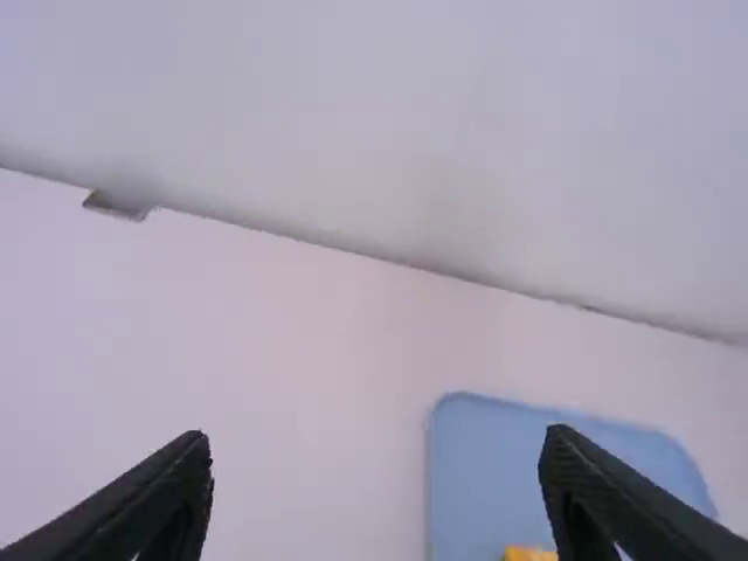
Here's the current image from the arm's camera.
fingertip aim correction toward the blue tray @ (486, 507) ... 3.5 inches right, 9.8 inches down
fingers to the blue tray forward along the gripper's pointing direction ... 7.2 inches
